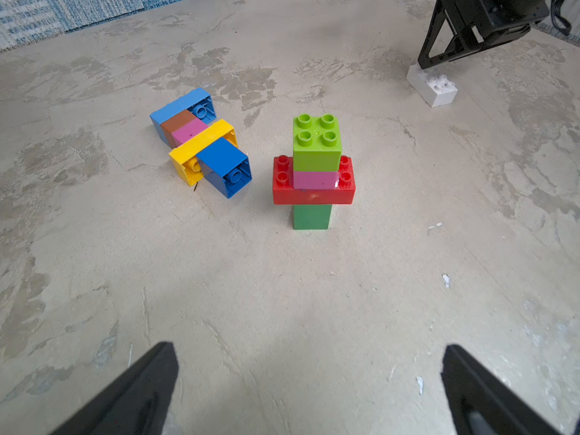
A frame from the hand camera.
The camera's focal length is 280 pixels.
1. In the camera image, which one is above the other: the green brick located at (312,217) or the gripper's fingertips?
the green brick located at (312,217)
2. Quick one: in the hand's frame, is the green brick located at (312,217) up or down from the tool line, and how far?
down 0.031 m
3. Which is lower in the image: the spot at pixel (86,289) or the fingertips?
the fingertips
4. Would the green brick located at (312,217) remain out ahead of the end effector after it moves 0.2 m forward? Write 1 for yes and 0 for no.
0
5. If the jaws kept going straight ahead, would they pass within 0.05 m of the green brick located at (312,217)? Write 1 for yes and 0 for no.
1
